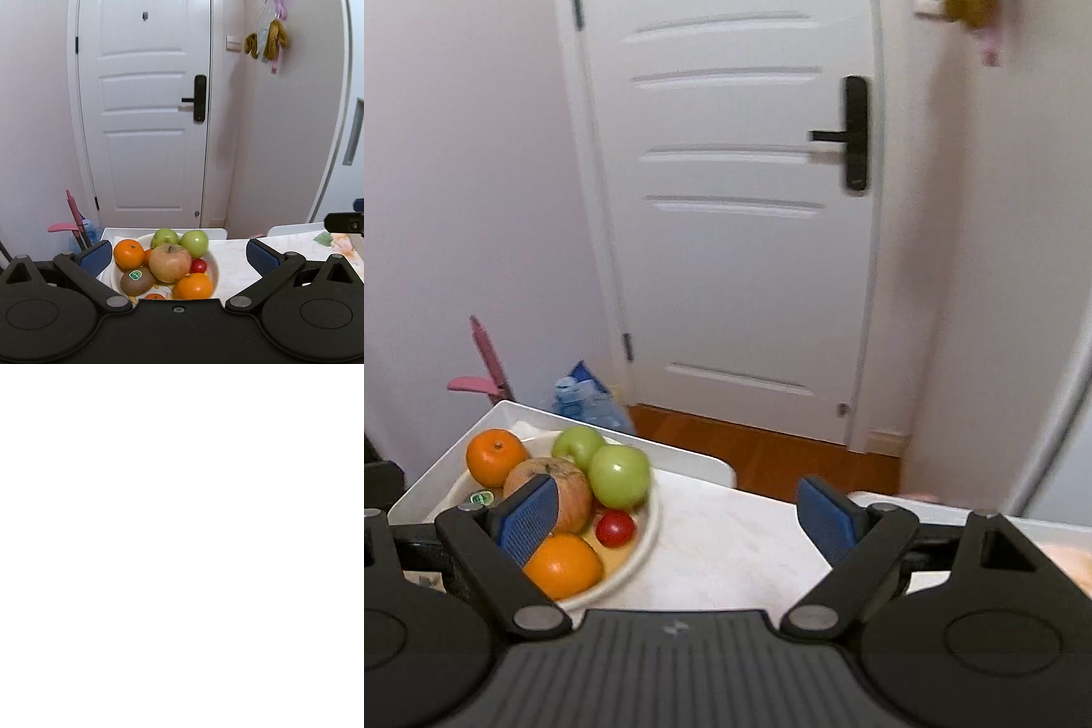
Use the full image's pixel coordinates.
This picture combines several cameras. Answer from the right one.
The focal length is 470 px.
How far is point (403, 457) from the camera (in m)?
0.879
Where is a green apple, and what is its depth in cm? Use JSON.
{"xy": [618, 476], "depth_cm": 36.6}
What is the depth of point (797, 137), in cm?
98.8
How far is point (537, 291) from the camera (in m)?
1.217
